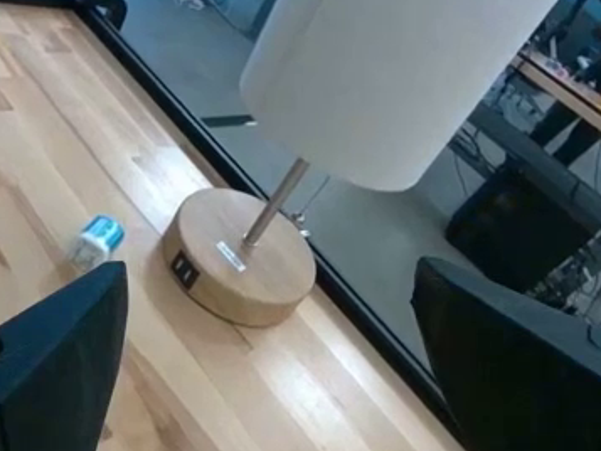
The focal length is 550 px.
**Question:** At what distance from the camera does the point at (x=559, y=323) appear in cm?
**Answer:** 8.2 cm

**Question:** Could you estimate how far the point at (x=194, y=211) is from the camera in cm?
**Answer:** 48.6 cm

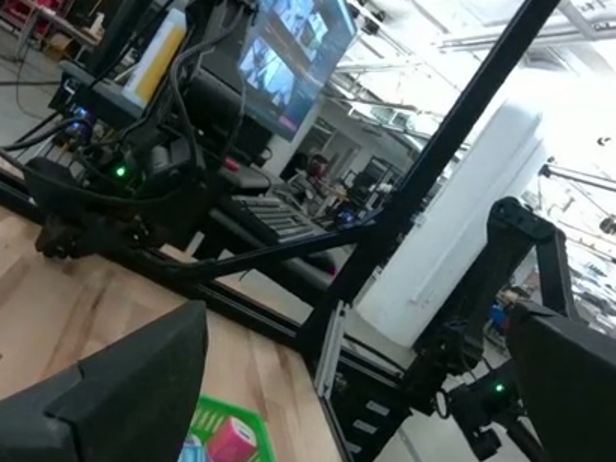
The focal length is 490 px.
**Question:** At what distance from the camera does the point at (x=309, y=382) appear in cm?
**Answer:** 69.0 cm

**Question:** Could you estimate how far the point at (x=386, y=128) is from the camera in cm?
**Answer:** 475.1 cm

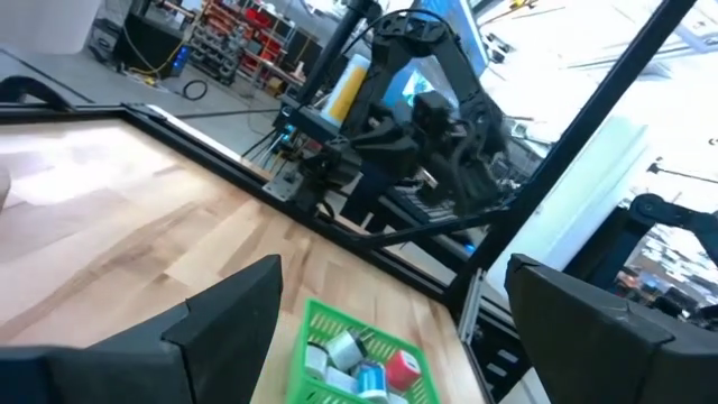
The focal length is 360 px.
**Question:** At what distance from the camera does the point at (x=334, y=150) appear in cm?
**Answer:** 65.2 cm

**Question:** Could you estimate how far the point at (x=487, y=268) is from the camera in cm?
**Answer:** 72.6 cm

